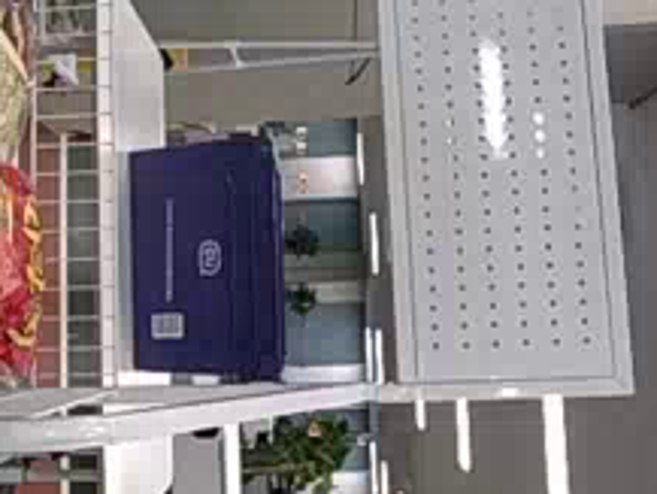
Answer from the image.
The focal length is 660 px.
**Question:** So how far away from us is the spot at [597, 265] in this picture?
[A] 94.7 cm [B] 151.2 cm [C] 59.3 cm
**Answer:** C

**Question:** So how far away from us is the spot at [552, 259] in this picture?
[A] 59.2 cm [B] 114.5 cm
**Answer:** A

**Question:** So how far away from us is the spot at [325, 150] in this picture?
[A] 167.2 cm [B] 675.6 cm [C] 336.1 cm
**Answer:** B

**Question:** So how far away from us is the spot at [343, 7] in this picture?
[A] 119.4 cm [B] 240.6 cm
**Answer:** B

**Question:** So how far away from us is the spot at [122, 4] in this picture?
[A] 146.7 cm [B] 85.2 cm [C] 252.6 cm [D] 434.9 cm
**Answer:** A

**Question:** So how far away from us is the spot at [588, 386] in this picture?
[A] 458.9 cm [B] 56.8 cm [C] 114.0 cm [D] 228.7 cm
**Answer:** B

